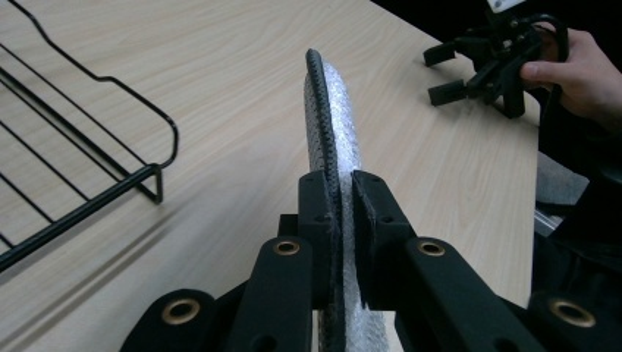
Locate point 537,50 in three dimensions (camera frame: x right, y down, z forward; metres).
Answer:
(0.258, -0.141, 0.355)

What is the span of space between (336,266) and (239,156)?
0.181m

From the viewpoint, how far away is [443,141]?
1.170ft

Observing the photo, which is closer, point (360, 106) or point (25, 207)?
point (25, 207)

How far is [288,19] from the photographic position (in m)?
0.416

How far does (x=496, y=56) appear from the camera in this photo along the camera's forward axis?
0.367 metres

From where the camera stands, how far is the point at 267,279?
2.39 inches

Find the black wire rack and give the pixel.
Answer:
(81, 147)

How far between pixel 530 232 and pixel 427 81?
0.748 ft

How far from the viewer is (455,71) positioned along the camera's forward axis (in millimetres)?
477

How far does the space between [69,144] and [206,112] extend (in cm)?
10.0

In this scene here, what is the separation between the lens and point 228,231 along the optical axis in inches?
8.39

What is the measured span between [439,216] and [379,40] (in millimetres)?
294

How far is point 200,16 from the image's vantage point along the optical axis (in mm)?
358

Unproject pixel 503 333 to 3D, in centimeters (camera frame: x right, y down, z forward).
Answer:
(2.9, 2.4, 4.8)

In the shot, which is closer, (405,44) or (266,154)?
(266,154)

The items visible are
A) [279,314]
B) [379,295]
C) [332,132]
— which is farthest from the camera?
[332,132]

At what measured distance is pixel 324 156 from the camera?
0.117 m
